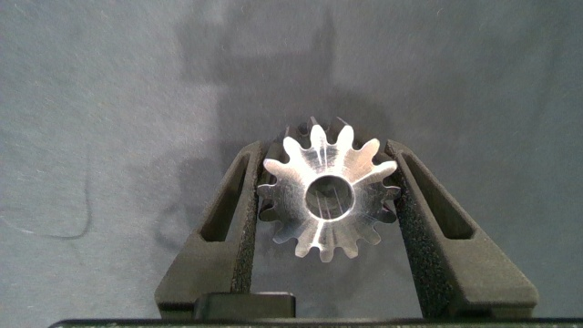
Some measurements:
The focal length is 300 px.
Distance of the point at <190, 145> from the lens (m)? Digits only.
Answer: 0.133
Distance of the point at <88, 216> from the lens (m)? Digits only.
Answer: 0.142
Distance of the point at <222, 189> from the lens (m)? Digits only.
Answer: 0.092
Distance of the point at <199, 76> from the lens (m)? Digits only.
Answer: 0.123
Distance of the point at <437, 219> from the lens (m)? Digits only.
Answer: 0.091
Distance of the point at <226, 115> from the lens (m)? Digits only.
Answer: 0.129
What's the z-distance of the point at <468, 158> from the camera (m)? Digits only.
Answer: 0.150
